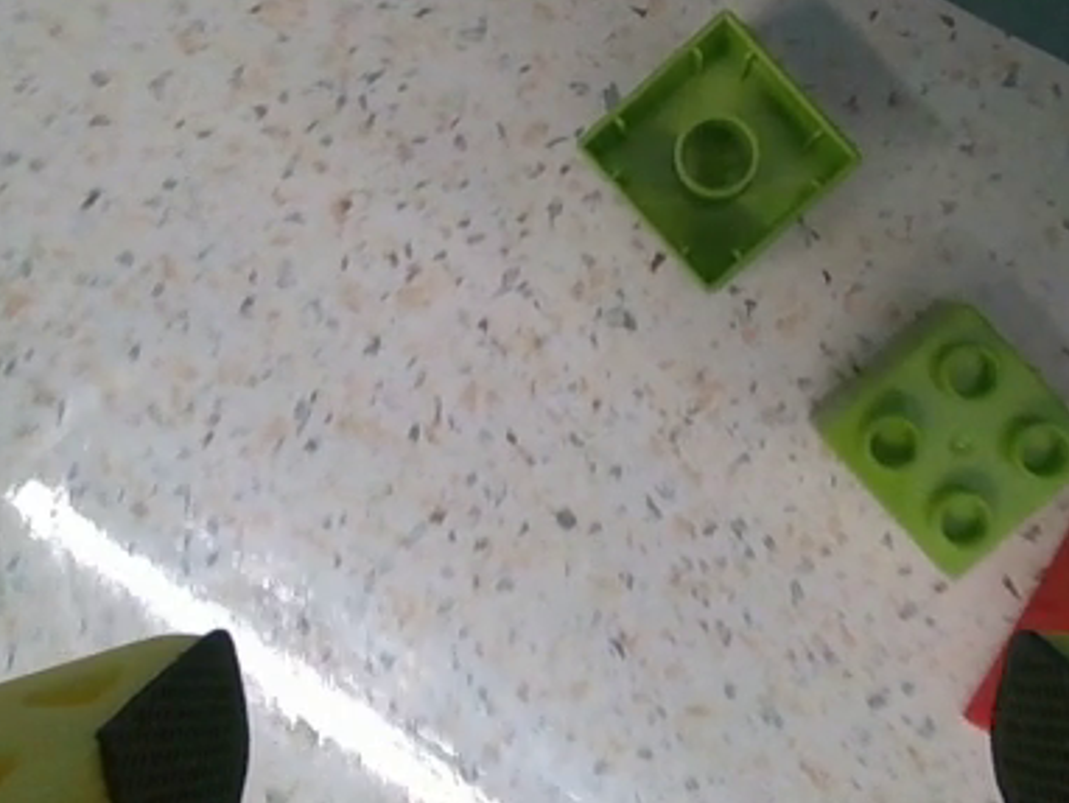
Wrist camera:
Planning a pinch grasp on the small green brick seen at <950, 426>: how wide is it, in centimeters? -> 3.1 centimetres
